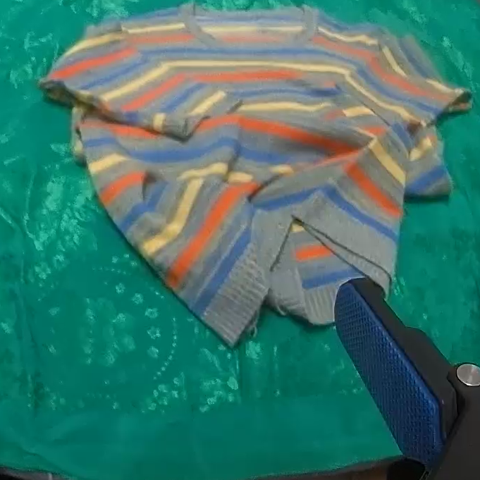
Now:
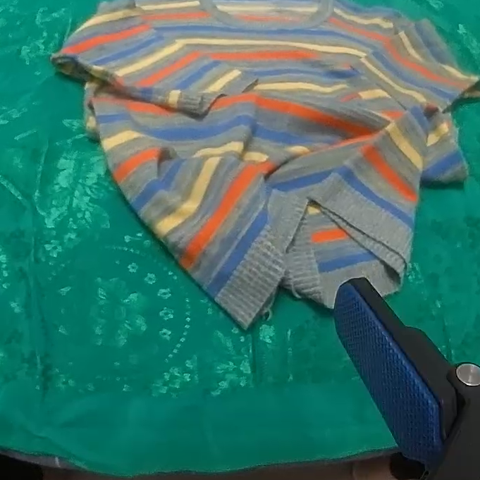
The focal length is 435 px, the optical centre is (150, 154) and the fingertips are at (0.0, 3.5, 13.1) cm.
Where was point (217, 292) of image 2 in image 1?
[203, 311]
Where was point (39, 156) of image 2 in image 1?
[28, 180]
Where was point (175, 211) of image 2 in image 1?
[160, 233]
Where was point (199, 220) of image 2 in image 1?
[184, 240]
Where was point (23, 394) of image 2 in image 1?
[15, 412]
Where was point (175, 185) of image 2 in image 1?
[160, 207]
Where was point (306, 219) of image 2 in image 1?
[290, 237]
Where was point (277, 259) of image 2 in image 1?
[260, 278]
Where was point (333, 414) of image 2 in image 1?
[320, 426]
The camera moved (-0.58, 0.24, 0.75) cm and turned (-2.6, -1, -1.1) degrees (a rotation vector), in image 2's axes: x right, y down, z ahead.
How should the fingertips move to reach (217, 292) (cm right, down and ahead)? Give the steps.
Same point in image 1: (203, 311)
Lens distortion: too large to triangulate
Depth by eye ≈ 27.2 cm
Right of the camera ≈ 4.4 cm
Down from the camera ≈ 9.0 cm
Offset = (right, down, depth) - fingertips = (4.4, 9.0, 27.2) - (0.0, 3.5, 13.1) = (4.4, 5.5, 14.1) cm
Between the fingers? no
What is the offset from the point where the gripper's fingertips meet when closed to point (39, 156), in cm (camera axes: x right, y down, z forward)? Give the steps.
Same point in image 1: (28, 180)
Lens distortion: small
With the camera's turn undone = (28, 180) rotated by (2.6, 1, 1.1) degrees = (36, 158)
Disparity in x = 36 - 39 = -3 px, too small to triangulate
Depth by eye ≈ 35.4 cm
Right of the camera ≈ -9.2 cm
Down from the camera ≈ 0.2 cm
Offset = (right, down, depth) - fingertips = (-9.2, 0.2, 35.4) - (0.0, 3.5, 13.1) = (-9.2, -3.3, 22.3) cm
Between the fingers? no
